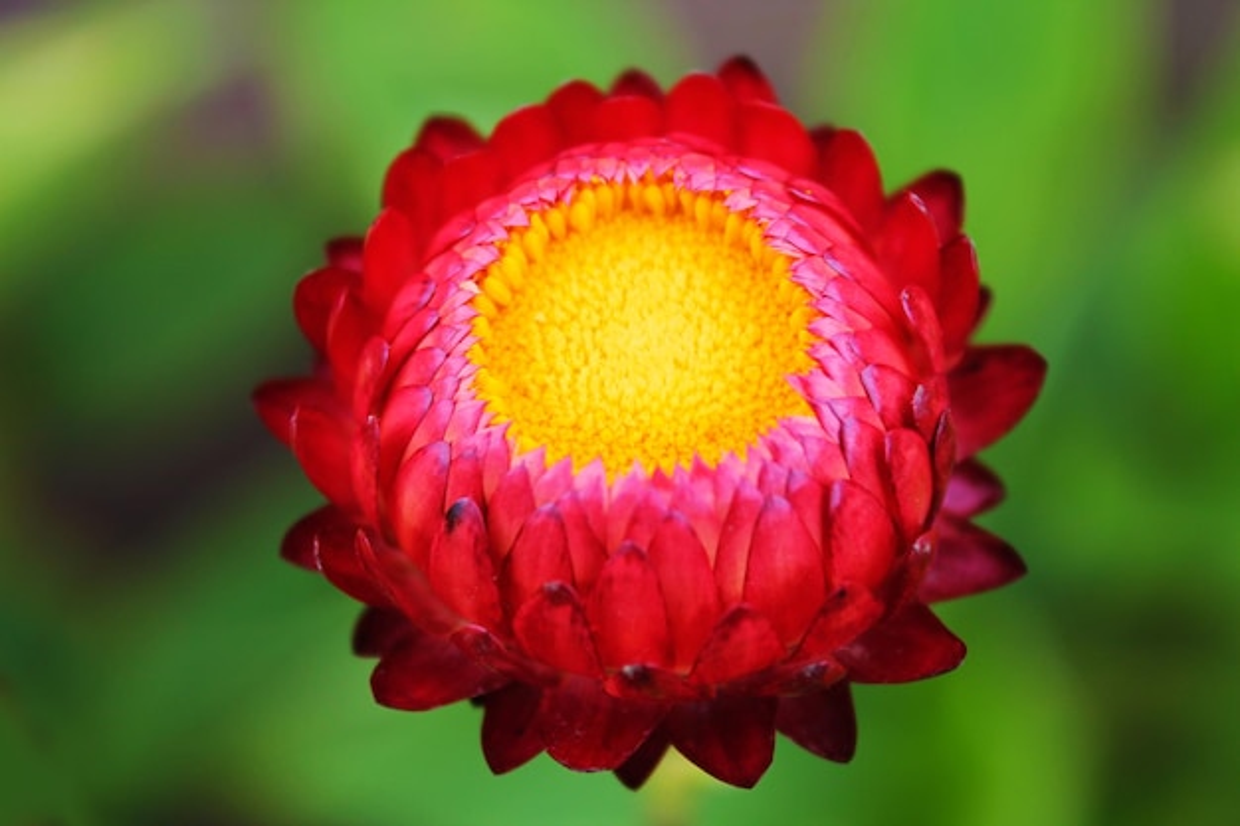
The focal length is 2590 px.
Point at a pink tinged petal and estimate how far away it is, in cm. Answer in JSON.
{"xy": [684, 589], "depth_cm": 13.5}
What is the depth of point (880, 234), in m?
0.155
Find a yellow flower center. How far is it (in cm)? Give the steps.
Pixel: (640, 331)
Endpoints: (474, 327), (811, 335)
Apparent size = √((811 − 474)² + (335 − 327)²) = 337 px
Real size ≈ 1.9 cm
Distance from the camera = focal length × real size ÷ apparent size = 2590 × 1.9 ÷ 337 = 14.6 cm
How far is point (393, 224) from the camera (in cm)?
15.2
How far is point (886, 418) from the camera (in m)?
0.141
